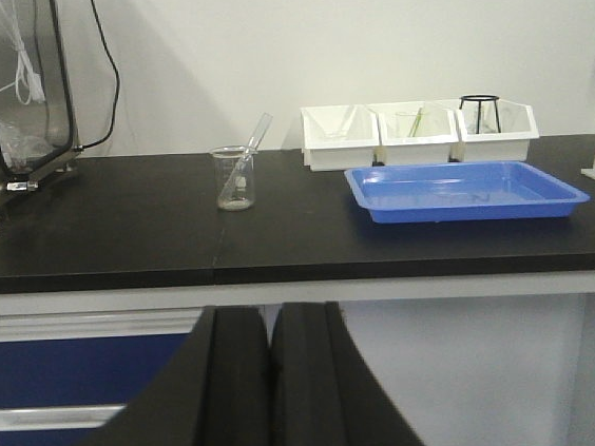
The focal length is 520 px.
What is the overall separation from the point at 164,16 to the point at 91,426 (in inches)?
36.96

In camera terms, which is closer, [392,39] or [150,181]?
[150,181]

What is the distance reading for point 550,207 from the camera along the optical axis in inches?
30.57

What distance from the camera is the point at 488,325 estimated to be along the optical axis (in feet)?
3.695

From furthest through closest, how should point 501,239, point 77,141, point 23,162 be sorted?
point 77,141
point 23,162
point 501,239

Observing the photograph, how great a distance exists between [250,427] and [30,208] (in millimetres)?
981

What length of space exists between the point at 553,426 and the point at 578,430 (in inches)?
2.04

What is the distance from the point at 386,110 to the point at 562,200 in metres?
0.579

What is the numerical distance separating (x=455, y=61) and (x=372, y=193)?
55.1 cm

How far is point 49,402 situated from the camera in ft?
2.439

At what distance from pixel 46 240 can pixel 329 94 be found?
79.6 cm

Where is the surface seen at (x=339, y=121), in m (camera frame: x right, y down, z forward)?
(0.101, -0.247, 1.285)

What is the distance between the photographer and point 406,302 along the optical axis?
3.622ft

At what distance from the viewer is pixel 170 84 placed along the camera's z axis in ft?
4.274

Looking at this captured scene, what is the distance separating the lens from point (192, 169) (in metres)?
1.175

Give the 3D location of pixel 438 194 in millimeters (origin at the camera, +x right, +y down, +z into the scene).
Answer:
(246, -49, 937)

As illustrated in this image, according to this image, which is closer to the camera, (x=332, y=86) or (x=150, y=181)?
(x=150, y=181)

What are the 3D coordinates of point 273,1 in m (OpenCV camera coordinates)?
(-0.057, -0.532, 1.252)

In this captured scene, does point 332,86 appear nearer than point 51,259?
No

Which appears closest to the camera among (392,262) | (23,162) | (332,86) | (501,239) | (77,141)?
(392,262)

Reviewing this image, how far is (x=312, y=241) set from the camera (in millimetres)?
740

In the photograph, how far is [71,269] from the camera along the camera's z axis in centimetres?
67.6

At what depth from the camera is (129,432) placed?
0.073 metres
